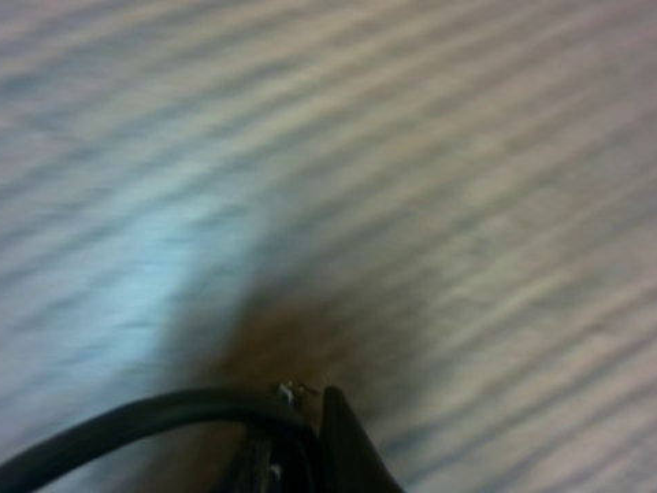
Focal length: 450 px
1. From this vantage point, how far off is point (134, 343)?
9.9 centimetres
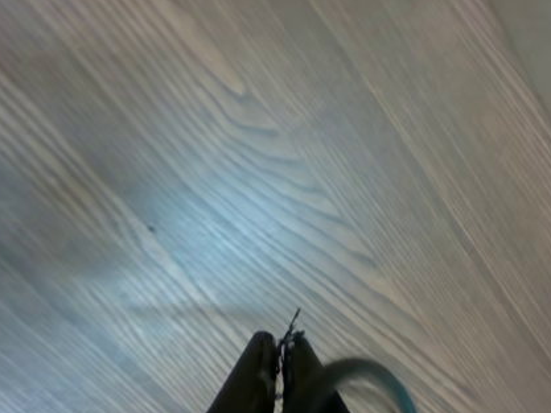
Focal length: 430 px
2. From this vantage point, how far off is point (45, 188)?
28.1 centimetres
